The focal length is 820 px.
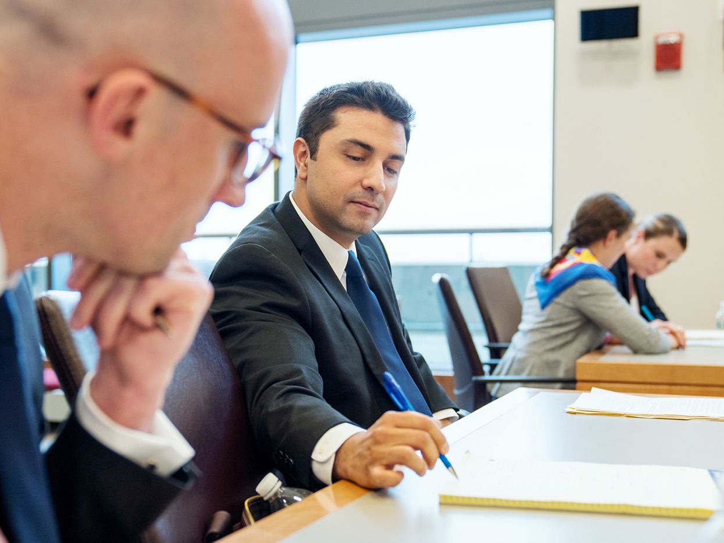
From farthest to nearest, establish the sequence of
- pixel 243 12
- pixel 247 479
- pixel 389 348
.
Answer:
pixel 389 348, pixel 247 479, pixel 243 12

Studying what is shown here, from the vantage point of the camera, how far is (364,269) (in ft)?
6.72

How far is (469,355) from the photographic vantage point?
3.30 metres

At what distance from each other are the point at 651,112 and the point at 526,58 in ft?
2.90

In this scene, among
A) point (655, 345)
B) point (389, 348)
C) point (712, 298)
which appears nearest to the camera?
point (389, 348)

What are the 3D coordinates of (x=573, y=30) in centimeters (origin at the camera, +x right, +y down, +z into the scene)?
(130, -149, 519)

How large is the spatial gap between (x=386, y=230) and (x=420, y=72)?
1.11 meters

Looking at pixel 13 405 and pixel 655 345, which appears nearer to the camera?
pixel 13 405

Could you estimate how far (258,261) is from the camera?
1601 mm

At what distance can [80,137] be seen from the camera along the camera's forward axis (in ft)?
2.00

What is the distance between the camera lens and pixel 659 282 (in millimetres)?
5085

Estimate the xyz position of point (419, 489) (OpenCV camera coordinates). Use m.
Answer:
(0.07, 0.27, 1.04)

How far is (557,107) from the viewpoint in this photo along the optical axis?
5.21 meters

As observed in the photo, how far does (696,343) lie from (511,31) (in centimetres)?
276

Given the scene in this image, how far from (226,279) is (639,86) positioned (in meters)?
4.12

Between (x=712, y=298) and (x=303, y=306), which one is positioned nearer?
(x=303, y=306)

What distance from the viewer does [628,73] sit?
510cm

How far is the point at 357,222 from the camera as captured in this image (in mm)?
1927

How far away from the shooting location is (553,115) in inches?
208

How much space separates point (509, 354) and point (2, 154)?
3.08 m

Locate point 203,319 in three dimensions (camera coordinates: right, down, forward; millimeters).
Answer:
(-266, 81, 1362)

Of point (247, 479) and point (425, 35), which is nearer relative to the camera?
point (247, 479)

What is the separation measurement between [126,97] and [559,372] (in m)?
2.97
